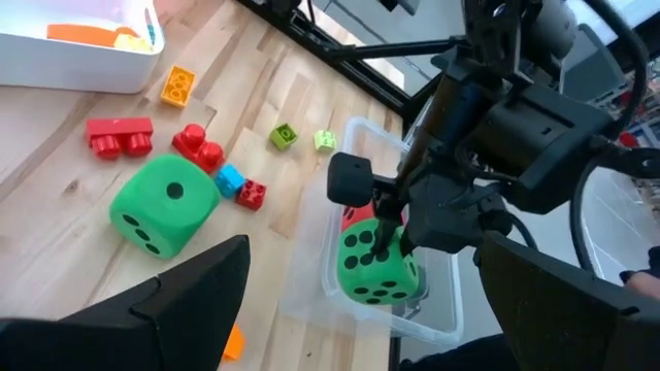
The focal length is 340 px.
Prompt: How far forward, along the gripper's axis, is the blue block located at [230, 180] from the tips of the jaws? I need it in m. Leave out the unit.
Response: 0.303

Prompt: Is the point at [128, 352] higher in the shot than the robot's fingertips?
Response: no

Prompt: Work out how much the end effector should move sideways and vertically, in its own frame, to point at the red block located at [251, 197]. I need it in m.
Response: left by 0.120 / down by 0.106

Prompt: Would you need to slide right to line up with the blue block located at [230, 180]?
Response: no

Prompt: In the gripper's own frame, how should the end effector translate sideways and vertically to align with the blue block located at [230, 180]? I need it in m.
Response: left by 0.141 / down by 0.079

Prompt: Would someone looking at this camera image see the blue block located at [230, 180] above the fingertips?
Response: yes

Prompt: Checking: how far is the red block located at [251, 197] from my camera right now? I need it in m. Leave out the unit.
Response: 0.442

